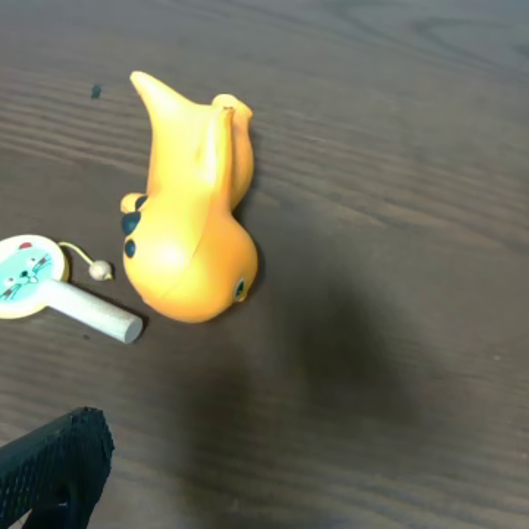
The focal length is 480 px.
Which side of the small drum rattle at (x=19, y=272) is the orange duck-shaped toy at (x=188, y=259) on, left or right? Right
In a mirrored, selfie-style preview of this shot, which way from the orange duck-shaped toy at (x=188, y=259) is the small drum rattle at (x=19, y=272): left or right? Right
